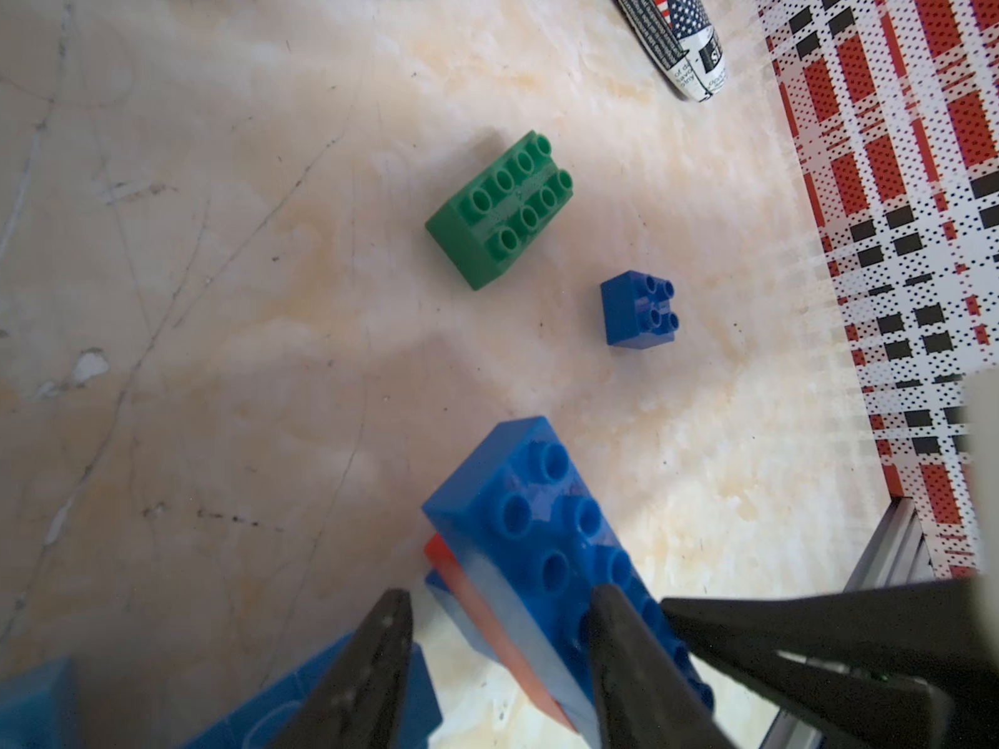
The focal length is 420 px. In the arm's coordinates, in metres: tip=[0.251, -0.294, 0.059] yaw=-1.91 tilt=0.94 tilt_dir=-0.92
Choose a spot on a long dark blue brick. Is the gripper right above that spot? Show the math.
Long dark blue brick: pixel (546, 518)
Going straight down, the gripper lands at: (496, 608)
Offset right in the image ≈ 0.009 m
Offset up in the image ≈ 0.018 m
Image right, in the arm's axes = (cos(yaw), sin(yaw)) = (cos(-1.91), sin(-1.91)) = (-0.333, -0.943)
Image up, in the arm's axes = (-sin(yaw), cos(yaw)) = (0.943, -0.333)
Move = offset right · image right + offset up · image up = 0.009 · (-0.333, -0.943) + 0.018 · (0.943, -0.333) = (0.014, -0.014) m
New position = tip + move = (0.251, -0.294) + (0.014, -0.014) = (0.265, -0.308) m
Length of the move = √(0.014² + (-0.014)²) = 0.01980 m
Lined up (within 0.02 m)? 0.01980 < 0.02, so yes
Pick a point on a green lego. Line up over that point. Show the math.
Green lego: pixel (501, 208)
Going straight down, the gripper lands at: (496, 608)
Offset right in the image ≈ 0.023 m
Offset up in the image ≈ 0.122 m
Image right, in the arm's axes = (cos(yaw), sin(yaw)) = (cos(-1.91), sin(-1.91)) = (-0.333, -0.943)
Image up, in the arm's axes = (-sin(yaw), cos(yaw)) = (0.943, -0.333)
Move = offset right · image right + offset up · image up = 0.023 · (-0.333, -0.943) + 0.122 · (0.943, -0.333) = (0.107, -0.062) m
New position = tip + move = (0.251, -0.294) + (0.107, -0.062) = (0.358, -0.356) m
Length of the move = √(0.107² + (-0.062)²) = 0.124 m
Lined up before the move (within 0.02 m)? 0.124 ≥ 0.02, so no
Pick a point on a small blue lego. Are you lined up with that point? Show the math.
Small blue lego: pixel (638, 311)
Going straight down, the gripper lands at: (496, 608)
Offset right in the image ≈ 0.107 m
Offset up in the image ≈ 0.105 m
Image right, in the arm's axes = (cos(yaw), sin(yaw)) = (cos(-1.91), sin(-1.91)) = (-0.333, -0.943)
Image up, in the arm's axes = (-sin(yaw), cos(yaw)) = (0.943, -0.333)
Move = offset right · image right + offset up · image up = 0.107 · (-0.333, -0.943) + 0.105 · (0.943, -0.333) = (0.063, -0.136) m
New position = tip + move = (0.251, -0.294) + (0.063, -0.136) = (0.314, -0.430) m
Length of the move = √(0.063² + (-0.136)²) = 0.150 m
Lined up (within 0.02 m)? 0.150 ≥ 0.02, so no
